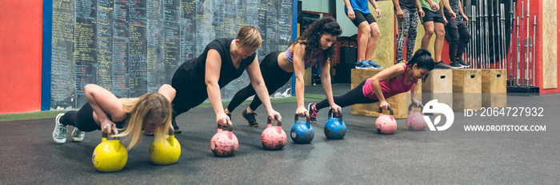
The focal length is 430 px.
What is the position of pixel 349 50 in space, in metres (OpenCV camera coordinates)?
(2.20, -1.35, 13.55)

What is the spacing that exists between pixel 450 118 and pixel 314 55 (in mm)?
1918

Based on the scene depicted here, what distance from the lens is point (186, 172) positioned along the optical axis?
6.98 ft

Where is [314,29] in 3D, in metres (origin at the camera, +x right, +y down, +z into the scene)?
(0.27, -0.49, 3.32)

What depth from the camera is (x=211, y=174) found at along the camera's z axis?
2086 mm

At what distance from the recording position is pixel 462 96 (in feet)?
17.7

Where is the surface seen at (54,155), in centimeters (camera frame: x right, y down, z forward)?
(-135, 38, 254)

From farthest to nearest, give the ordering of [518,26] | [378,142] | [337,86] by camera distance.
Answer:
1. [337,86]
2. [518,26]
3. [378,142]

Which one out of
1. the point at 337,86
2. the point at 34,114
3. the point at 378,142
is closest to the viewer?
the point at 378,142

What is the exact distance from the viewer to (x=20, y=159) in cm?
243

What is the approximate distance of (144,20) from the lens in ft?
19.5

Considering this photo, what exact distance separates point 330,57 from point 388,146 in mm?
875

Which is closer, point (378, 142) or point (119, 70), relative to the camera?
point (378, 142)

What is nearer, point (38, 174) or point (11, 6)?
point (38, 174)

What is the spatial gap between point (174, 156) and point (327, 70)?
1565 millimetres

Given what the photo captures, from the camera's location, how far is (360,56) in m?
4.85

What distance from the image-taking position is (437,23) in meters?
5.08

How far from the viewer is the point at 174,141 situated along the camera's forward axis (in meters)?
2.33

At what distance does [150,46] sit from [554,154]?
16.5ft

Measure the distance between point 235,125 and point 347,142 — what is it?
137cm

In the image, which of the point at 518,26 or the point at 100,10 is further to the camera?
the point at 518,26

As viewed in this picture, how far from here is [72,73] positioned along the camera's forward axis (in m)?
5.29

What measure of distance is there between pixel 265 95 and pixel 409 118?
1.45 metres
